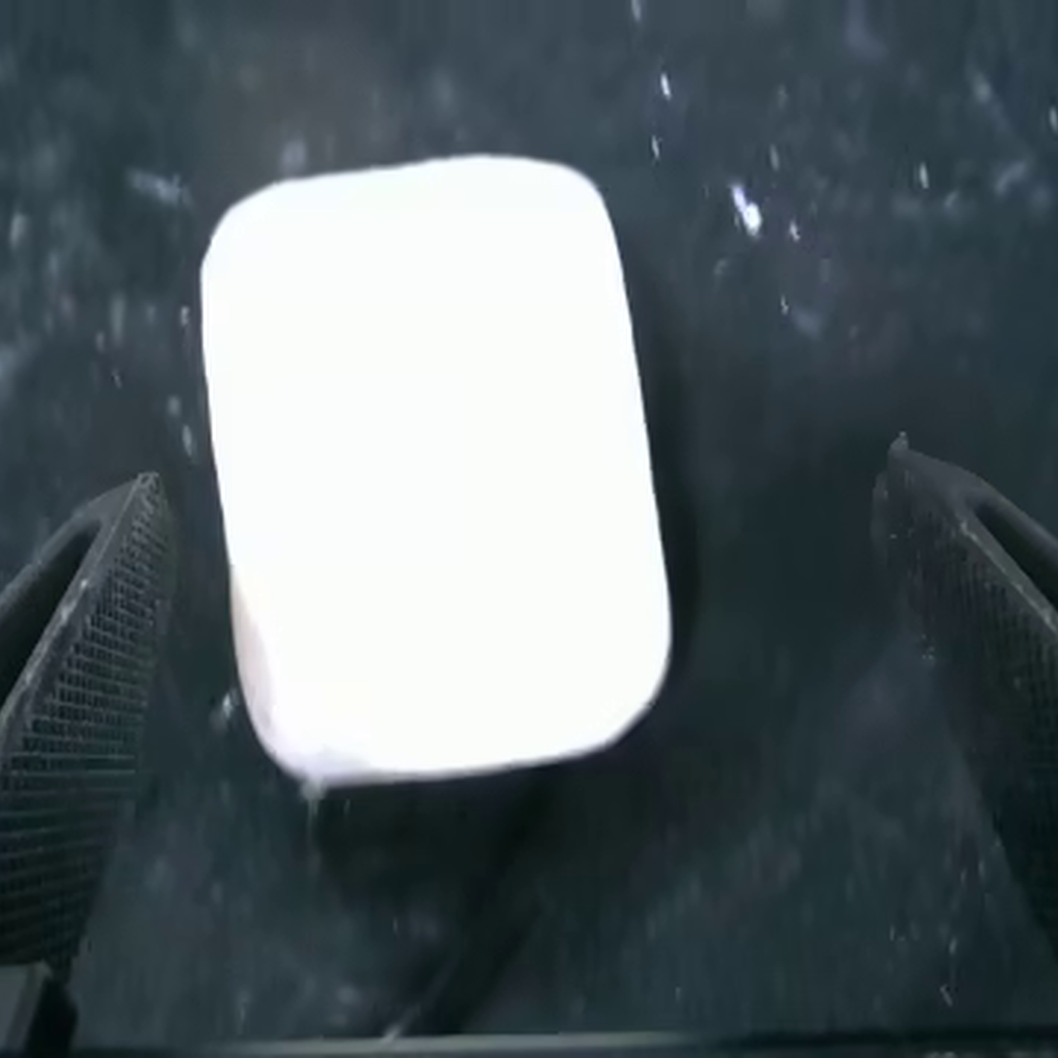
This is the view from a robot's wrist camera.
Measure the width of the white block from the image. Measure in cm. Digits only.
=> 6.1
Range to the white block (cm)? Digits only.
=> 13.3
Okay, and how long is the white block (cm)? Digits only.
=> 8.9
